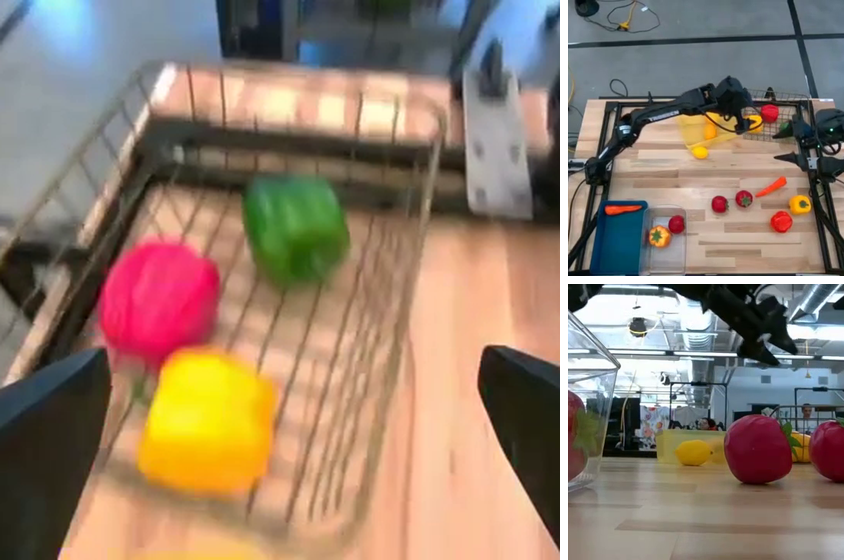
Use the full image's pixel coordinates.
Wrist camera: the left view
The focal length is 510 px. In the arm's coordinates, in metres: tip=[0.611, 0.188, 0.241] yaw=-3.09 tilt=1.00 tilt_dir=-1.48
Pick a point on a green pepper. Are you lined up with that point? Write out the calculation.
Green pepper: at (294, 227)
Spot straight below the gripper: (293, 559)
Gap right in the image: about 0.010 m
Gap up in the image: about 0.193 m
Image right, in the arm's axes = (cos(yaw), sin(yaw)) = (cos(-3.09), sin(-3.09)) = (-0.999, -0.052)
Image up, in the arm's axes = (-sin(yaw), cos(yaw)) = (0.052, -0.999)
Move = gap right * image right + gap up * image up = 0.010 * (-0.999, -0.052) + 0.193 * (0.052, -0.999) = (0.000, -0.193) m
Target = tip + move = (0.611, 0.188) + (0.000, -0.193) = (0.611, -0.005) m
Distance to move = sqrt(0.000^2 + (-0.193)^2) = 0.193 m
Lined up (within 0.02 m)? 0.193 >= 0.02, so no
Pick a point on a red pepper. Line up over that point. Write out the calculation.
Red pepper: at (159, 297)
Spot straight below the gripper: (293, 559)
Gap right in the image: about -0.078 m
Gap up in the image: about 0.136 m
Image right, in the arm's axes = (cos(yaw), sin(yaw)) = (cos(-3.09), sin(-3.09)) = (-0.999, -0.052)
Image up, in the arm's axes = (-sin(yaw), cos(yaw)) = (0.052, -0.999)
Move = gap right * image right + gap up * image up = -0.078 * (-0.999, -0.052) + 0.136 * (0.052, -0.999) = (0.085, -0.132) m
Target = tip + move = (0.611, 0.188) + (0.085, -0.132) = (0.696, 0.056) m
Distance to move = sqrt(0.085^2 + (-0.132)^2) = 0.157 m
Already lined up (within 0.02 m)? 0.157 >= 0.02, so no
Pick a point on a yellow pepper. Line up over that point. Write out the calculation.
Yellow pepper: at (207, 417)
Spot straight below the gripper: (293, 559)
Gap right in the image: about -0.043 m
Gap up in the image: about 0.056 m
Image right, in the arm's axes = (cos(yaw), sin(yaw)) = (cos(-3.09), sin(-3.09)) = (-0.999, -0.052)
Image up, in the arm's axes = (-sin(yaw), cos(yaw)) = (0.052, -0.999)
Move = gap right * image right + gap up * image up = -0.043 * (-0.999, -0.052) + 0.056 * (0.052, -0.999) = (0.046, -0.054) m
Target = tip + move = (0.611, 0.188) + (0.046, -0.054) = (0.657, 0.134) m
Distance to move = sqrt(0.046^2 + (-0.054)^2) = 0.071 m
Already lined up (within 0.02 m)? 0.071 >= 0.02, so no
